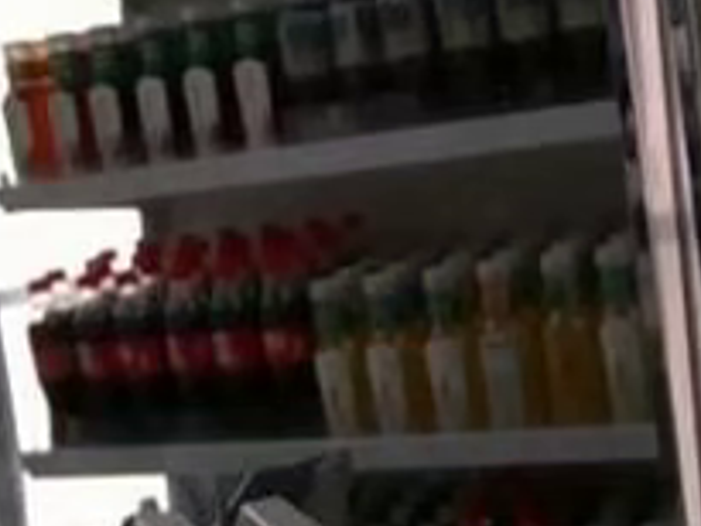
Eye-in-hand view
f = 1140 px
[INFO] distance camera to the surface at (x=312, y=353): 4.7 feet
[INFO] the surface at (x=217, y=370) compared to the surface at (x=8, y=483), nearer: the surface at (x=217, y=370)
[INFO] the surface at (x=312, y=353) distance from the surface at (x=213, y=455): 0.6 feet
